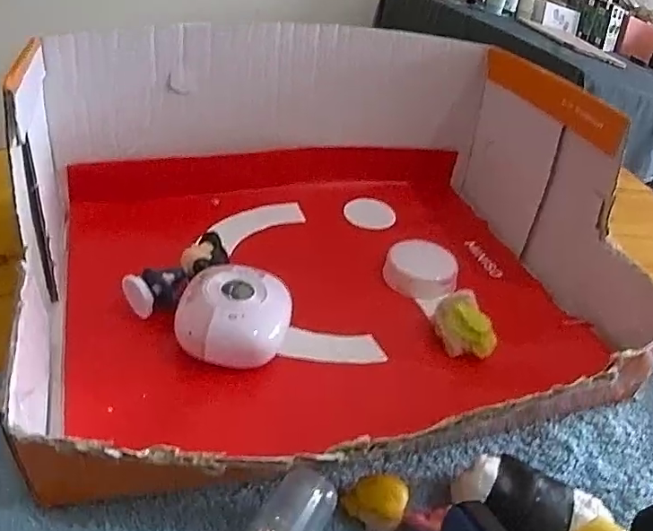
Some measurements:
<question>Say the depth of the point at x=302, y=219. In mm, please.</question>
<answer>326 millimetres.</answer>
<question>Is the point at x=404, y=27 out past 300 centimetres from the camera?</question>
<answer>Nope.</answer>
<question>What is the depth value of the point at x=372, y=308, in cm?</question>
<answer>26.7 centimetres.</answer>
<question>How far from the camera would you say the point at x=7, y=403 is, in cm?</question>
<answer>13.1 centimetres.</answer>
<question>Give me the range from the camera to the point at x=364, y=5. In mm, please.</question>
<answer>1304 millimetres.</answer>
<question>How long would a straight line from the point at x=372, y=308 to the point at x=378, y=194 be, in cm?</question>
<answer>11.6 centimetres.</answer>
